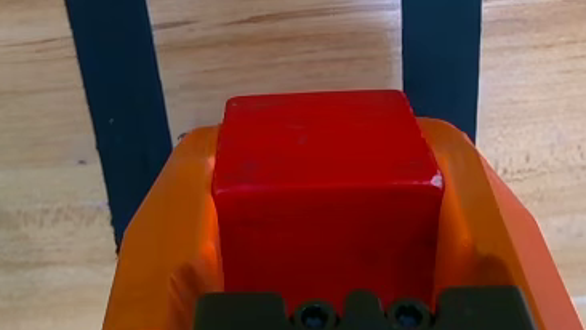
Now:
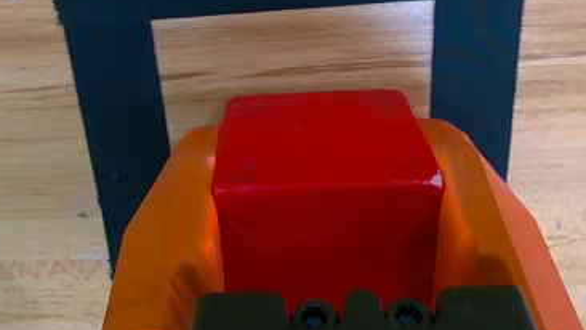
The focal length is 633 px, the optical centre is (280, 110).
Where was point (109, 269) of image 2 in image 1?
[109, 219]
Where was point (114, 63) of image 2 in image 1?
[108, 15]
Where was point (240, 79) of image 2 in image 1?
[226, 26]
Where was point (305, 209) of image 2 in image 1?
moved
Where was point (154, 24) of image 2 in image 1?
out of view
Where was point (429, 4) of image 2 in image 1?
out of view
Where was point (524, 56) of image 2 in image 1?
out of view
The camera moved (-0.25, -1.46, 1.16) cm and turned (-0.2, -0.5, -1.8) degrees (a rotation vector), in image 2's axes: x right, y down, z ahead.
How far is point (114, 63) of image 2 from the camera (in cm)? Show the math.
Same point in image 1: (108, 15)
Lens distortion: small
With the camera's turn undone = (108, 15) rotated by (0.2, 0.5, 1.8) degrees = (117, 8)
Parallax in y = 8 - 63 = -55 px
Pixels from centre = 8 - 110 = -102 px
Depth = (focal length * move down - pixels from centre * move ahead) / parallax = (633 * (-1.46) - (-102) * 1.16) / (-55) = (-924.18 - (-118.32)) / (-55) = -805.86 / (-55) = 14.7 cm
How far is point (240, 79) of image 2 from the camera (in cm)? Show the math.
Same point in image 1: (226, 26)
Lens distortion: small
With the camera's turn undone = (226, 26) rotated by (0.2, 0.5, 1.8) degrees = (234, 22)
Parallax in y = 22 - 79 = -57 px
Pixels from centre = 22 - 110 = -88 px
Depth = (focal length * move down - pixels from centre * move ahead) / parallax = (633 * (-1.46) - (-88) * 1.16) / (-57) = (-924.18 - (-102.08)) / (-57) = -822.1 / (-57) = 14.4 cm
